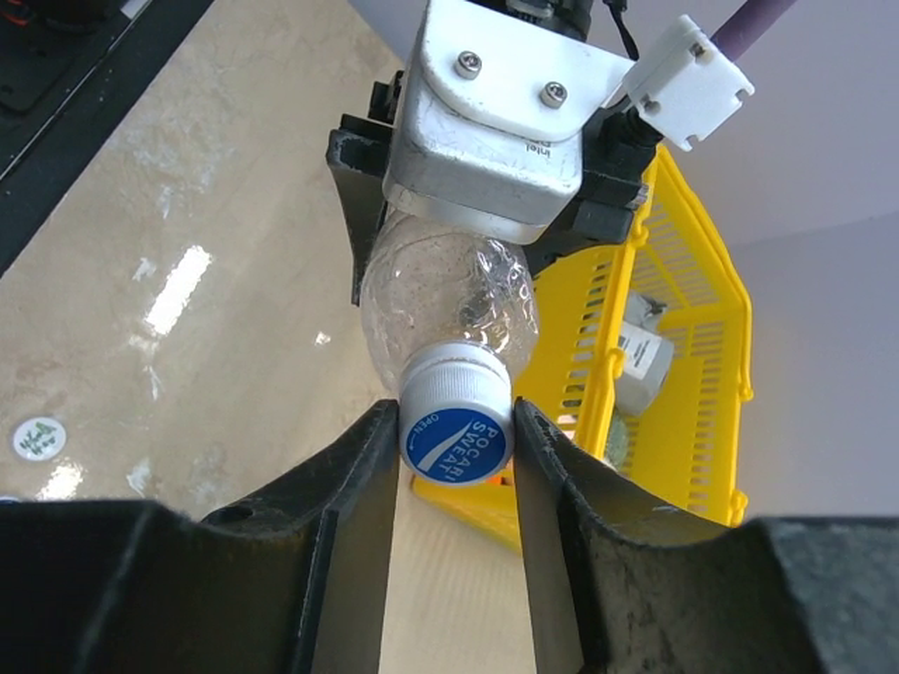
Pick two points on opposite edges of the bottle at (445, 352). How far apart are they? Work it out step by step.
Physical size ≈ 5.4 cm
Edges: (365, 335), (522, 369)
Size in pixels = √((522 - 365)² + (369 - 335)²) = 161 px
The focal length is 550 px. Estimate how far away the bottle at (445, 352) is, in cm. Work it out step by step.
Depth = focal length · physical size / size in pixels = 550 · 5.4 / 161 = 18.4 cm
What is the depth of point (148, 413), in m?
0.422
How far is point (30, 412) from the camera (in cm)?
37.0
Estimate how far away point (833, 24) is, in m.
0.553
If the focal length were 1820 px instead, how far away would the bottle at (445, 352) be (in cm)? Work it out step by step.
Depth = focal length · physical size / size in pixels = 1820 · 5.4 / 161 = 61.0 cm
